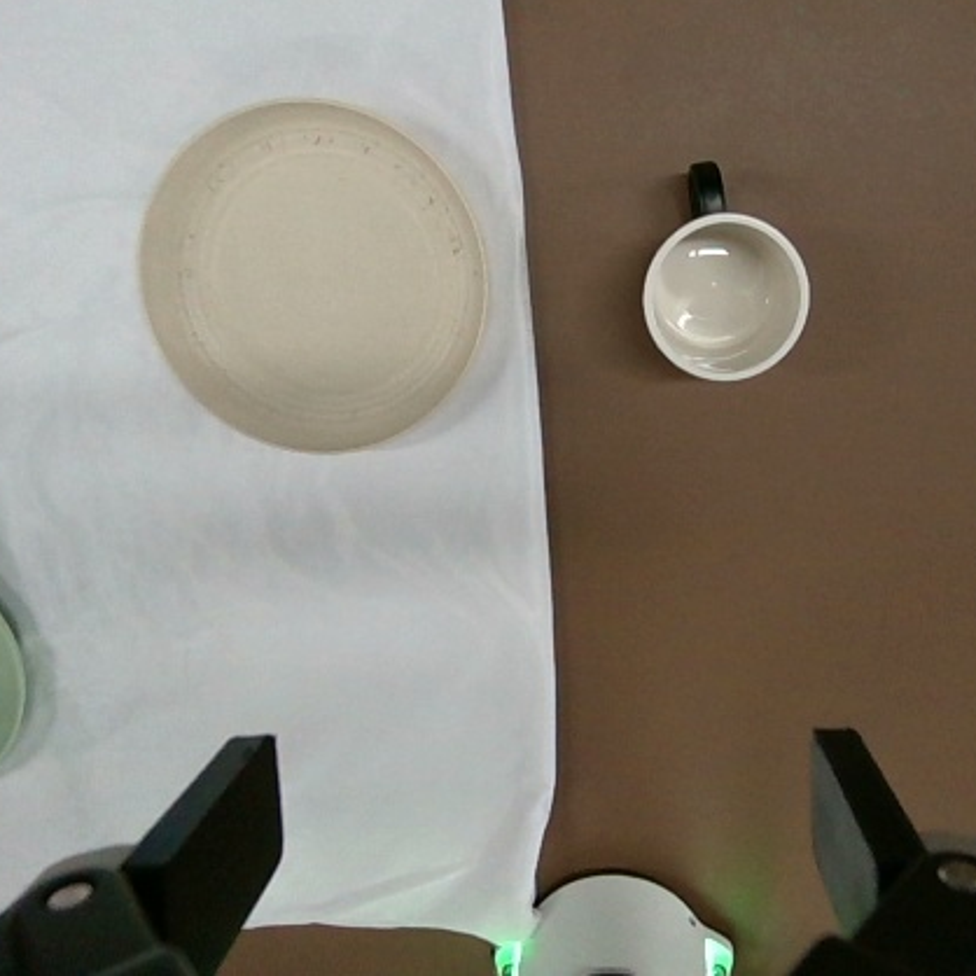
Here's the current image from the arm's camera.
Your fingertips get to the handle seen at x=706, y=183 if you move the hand 8 centimeters right, 16 centimeters up and 41 centimeters forward.
